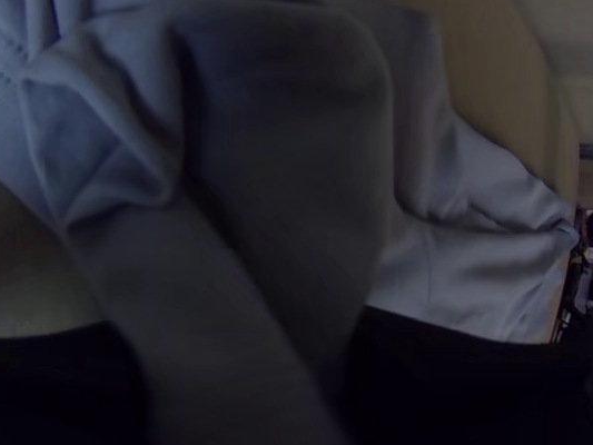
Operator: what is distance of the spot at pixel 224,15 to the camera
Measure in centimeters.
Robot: 7.8 cm
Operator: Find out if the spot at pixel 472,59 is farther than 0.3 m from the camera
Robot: Nope
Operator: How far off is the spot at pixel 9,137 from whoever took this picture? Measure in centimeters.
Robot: 6.4 cm
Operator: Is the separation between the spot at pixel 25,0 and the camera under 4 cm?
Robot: Nope
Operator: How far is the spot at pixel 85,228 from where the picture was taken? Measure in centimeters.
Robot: 7.2 cm
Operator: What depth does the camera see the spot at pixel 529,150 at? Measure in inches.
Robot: 12.7 in
